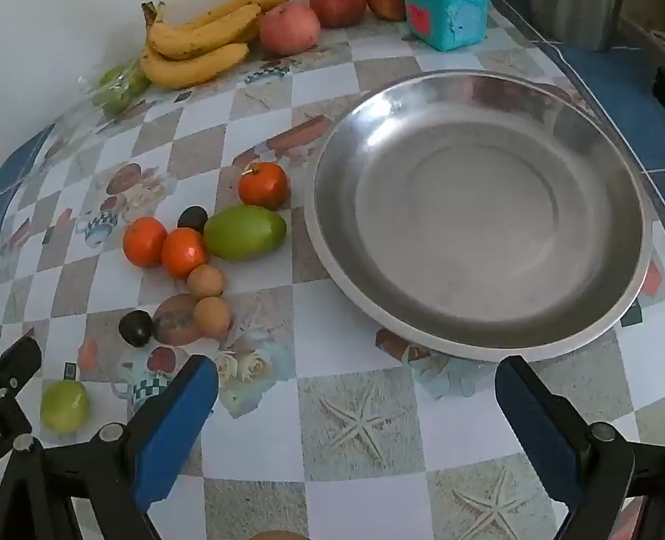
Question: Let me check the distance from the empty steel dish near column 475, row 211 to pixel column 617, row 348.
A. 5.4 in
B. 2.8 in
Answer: A

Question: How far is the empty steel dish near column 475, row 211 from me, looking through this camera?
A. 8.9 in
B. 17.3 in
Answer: A

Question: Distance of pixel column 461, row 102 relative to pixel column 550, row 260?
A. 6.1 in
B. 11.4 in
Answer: A

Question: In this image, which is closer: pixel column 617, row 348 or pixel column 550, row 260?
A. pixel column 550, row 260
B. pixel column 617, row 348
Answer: B

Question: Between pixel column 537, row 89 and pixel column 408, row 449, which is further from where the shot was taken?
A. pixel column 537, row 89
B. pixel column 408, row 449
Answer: A

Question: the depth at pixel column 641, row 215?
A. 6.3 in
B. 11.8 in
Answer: A

